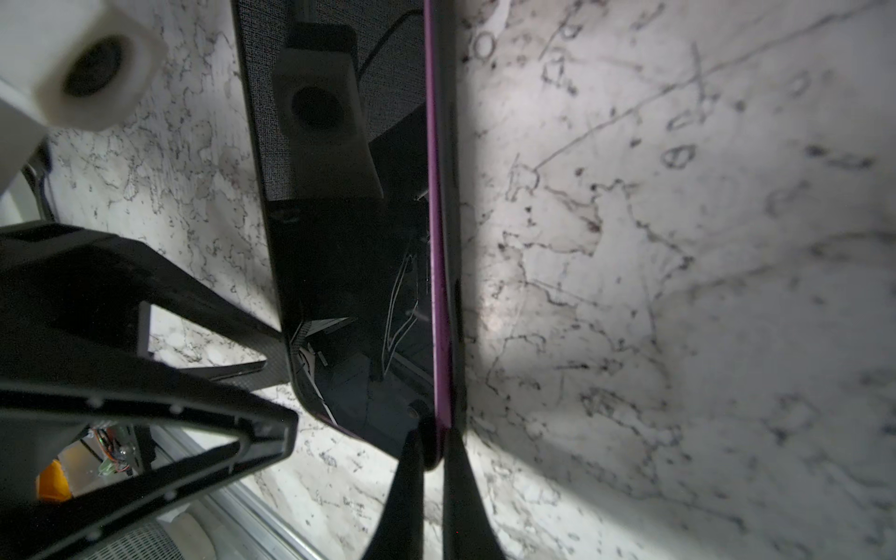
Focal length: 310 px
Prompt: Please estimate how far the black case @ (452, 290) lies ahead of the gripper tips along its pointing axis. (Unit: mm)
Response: 17

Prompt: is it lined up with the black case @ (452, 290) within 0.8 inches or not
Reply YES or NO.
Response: NO

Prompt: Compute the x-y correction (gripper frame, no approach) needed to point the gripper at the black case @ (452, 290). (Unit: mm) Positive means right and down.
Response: 6, -41

